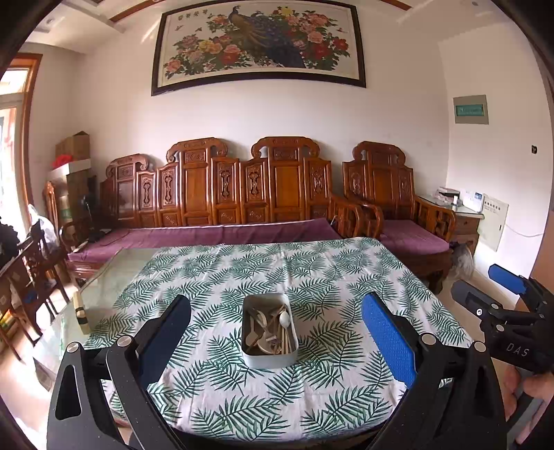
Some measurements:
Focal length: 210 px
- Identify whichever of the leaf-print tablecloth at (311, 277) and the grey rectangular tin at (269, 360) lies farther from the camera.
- the leaf-print tablecloth
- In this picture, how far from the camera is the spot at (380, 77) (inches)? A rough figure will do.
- 52 in
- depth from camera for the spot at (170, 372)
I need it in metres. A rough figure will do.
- 0.37 m
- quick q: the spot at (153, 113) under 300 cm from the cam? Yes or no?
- yes
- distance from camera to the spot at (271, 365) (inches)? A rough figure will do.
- 16 in
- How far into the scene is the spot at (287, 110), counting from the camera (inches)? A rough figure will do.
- 57 in
